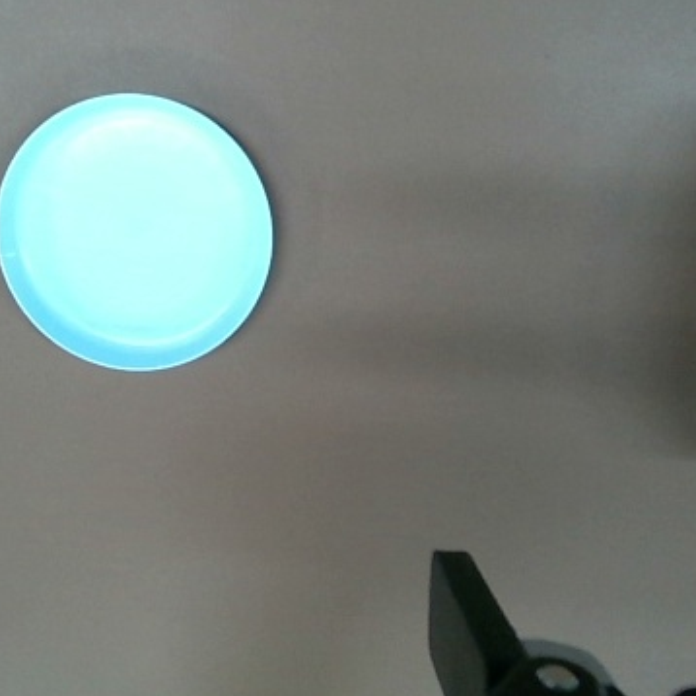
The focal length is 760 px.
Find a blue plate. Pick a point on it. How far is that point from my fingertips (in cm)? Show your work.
Where the fingertips would meet: at (207, 592), depth ~ 16.4 cm
Blue plate: at (135, 236), depth ~ 51.0 cm
Forward = object depth - fingertip depth = 51.0 - 16.4 = 34.6 cm
Right of the fingertips ~ -7.1 cm
Down from the fingertips ~ -11.1 cm
Distance = sqrt(forward**2 + right**2 + down**2) = sqrt(34.6**2 + (-7.1)**2 + (-11.1)**2) = 37.0 cm
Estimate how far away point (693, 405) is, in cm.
53.1
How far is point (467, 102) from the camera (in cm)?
48.4
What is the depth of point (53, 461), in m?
0.562
